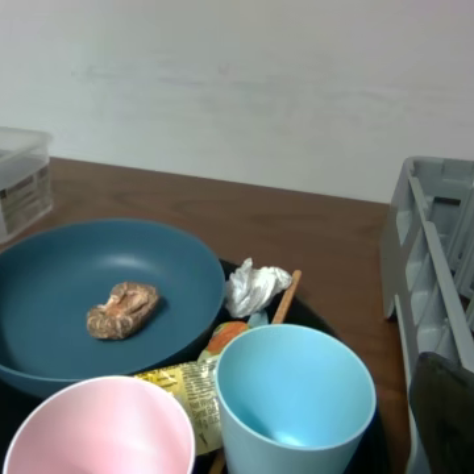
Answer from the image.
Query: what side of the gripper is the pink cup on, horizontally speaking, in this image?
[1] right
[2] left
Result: [2] left
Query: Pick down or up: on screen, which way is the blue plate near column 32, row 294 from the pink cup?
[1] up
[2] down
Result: [1] up
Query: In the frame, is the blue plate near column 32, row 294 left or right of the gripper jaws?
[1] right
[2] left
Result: [2] left
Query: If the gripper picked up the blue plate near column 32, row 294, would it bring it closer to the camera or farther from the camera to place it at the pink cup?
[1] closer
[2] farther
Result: [1] closer
